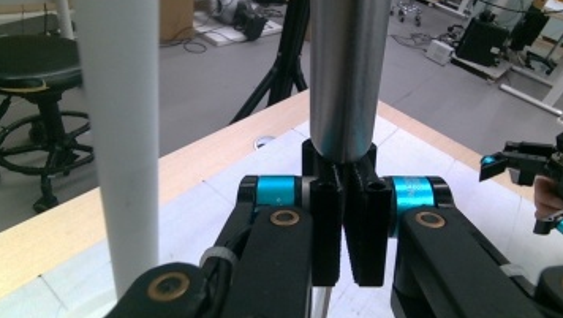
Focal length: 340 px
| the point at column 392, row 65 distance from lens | 2688 mm |
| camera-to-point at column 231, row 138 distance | 576 mm |
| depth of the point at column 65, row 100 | 1564 mm |
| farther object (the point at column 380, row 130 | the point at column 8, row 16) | the point at column 8, row 16 |
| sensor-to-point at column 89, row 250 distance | 368 mm |
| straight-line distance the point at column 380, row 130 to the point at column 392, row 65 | 2251 mm |
